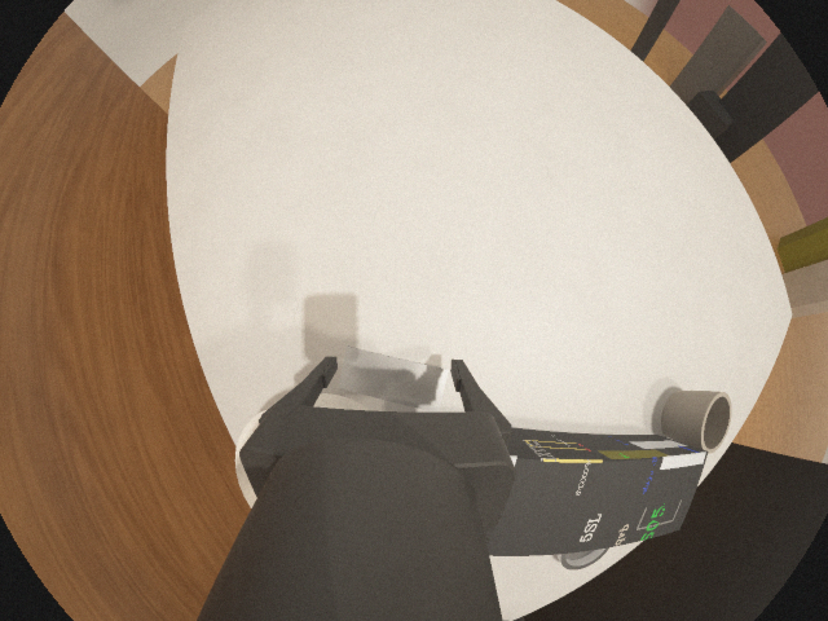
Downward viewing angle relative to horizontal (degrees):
82
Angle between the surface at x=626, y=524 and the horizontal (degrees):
0
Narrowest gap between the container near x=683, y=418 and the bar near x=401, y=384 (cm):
19.6
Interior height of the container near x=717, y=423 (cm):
5.0
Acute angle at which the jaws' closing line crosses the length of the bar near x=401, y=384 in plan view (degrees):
12
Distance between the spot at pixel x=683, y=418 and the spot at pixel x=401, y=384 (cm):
22.5
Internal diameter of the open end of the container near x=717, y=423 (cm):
4.1
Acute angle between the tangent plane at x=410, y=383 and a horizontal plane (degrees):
0
